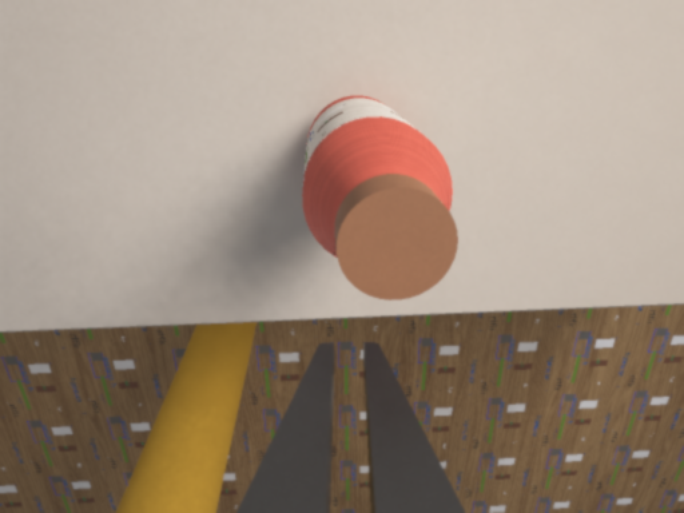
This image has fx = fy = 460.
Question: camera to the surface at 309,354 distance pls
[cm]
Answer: The camera is 104.1 centimetres from the surface at 309,354.

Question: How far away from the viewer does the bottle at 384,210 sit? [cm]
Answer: It's roughly 10.8 centimetres from the lens.

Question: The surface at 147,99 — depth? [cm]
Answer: The camera is 21.3 centimetres from the surface at 147,99.

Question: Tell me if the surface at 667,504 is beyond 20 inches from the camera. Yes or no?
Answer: Yes

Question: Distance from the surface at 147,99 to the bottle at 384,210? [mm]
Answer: About 158 millimetres apart.

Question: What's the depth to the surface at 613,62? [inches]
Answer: Its depth is about 8.5 inches.

